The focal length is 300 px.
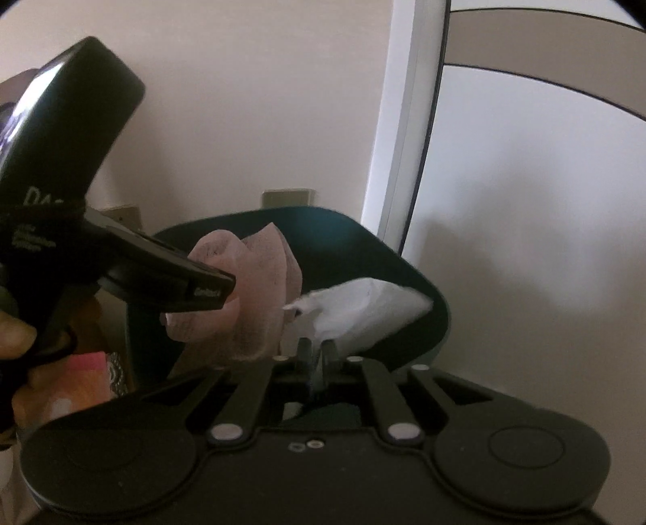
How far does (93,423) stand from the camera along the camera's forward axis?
0.164 feet

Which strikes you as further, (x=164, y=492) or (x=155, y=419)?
(x=155, y=419)

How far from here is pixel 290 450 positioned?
5.2cm

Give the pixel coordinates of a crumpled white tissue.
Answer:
(363,306)

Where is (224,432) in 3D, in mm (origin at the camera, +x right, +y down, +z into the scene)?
(-20, 32, 56)

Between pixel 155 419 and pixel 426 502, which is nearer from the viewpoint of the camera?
pixel 426 502

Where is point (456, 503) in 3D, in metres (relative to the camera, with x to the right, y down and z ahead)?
(0.024, 0.037, 0.035)

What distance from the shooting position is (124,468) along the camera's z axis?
39 mm

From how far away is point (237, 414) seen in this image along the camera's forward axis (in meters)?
0.064

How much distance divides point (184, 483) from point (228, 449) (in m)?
0.013

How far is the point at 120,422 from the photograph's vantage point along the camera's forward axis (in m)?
0.054

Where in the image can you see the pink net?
[250, 291]

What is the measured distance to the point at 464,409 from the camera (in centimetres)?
6.3

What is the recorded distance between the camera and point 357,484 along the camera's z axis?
0.043 meters

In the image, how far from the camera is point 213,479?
4.2 cm

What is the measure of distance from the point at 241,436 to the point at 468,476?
0.046 m

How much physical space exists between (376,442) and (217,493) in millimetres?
33
